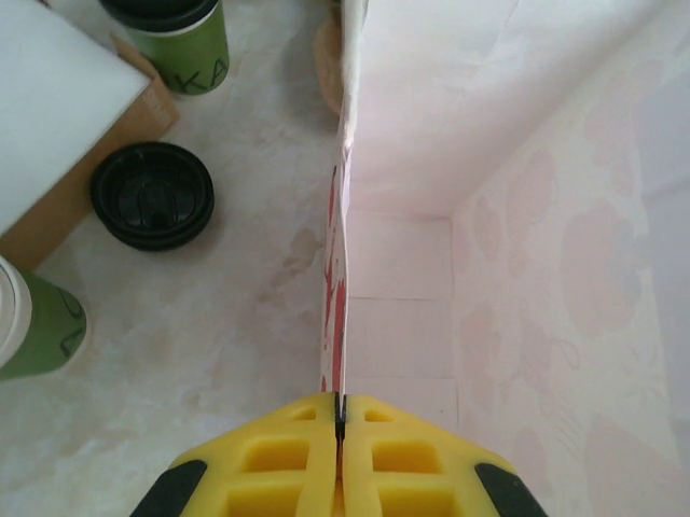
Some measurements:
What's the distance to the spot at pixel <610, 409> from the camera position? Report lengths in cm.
Roughly 17.3 cm.
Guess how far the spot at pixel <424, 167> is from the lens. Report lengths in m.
0.277 m from the camera.
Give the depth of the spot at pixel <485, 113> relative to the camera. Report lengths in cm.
I'd say 21.8 cm.
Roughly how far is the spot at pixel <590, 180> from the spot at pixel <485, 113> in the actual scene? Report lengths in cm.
Estimated: 6.2 cm.
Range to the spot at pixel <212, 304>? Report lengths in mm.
Maybe 347 mm.
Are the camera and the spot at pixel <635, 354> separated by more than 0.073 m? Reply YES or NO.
YES
